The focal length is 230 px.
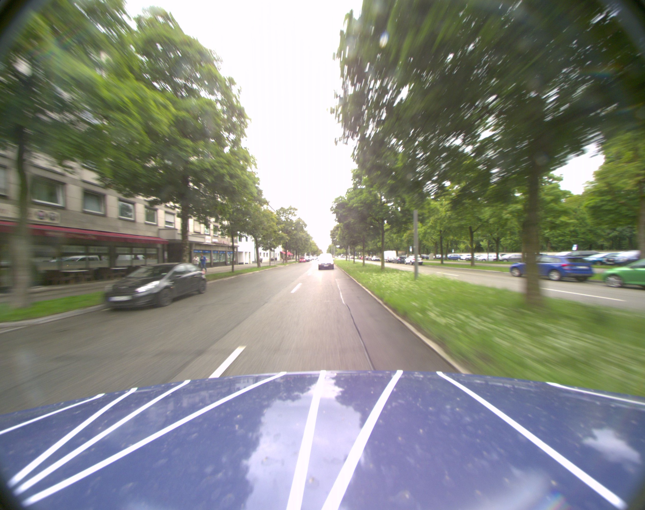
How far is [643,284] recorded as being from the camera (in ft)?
31.8

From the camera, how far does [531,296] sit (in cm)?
426

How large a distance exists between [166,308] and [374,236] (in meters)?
19.4

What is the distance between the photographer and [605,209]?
55.3ft

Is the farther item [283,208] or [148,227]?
[283,208]

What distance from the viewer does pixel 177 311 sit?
7.44m

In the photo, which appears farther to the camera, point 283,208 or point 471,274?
point 283,208

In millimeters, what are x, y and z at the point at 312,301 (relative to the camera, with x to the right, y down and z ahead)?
(-409, 1622, 8353)

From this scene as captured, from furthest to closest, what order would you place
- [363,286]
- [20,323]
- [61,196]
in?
[61,196], [363,286], [20,323]

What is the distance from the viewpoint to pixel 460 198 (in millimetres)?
6307

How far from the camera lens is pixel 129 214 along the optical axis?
17.0 metres

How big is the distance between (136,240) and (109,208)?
2469 mm

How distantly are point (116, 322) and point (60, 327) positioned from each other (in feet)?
4.93

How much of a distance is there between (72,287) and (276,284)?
10417mm

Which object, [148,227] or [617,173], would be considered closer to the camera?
[617,173]

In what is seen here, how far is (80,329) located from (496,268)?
1174 inches

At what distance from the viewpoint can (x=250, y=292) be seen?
10.9 metres

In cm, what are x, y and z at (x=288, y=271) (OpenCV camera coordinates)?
(-395, 154, 2528)

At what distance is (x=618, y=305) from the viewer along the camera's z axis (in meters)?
7.32

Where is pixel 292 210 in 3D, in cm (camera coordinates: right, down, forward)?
(-675, -1006, 4872)

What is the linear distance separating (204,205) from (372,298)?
13.6 m

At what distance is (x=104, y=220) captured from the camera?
14714 millimetres

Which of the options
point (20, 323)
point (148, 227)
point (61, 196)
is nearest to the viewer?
point (20, 323)
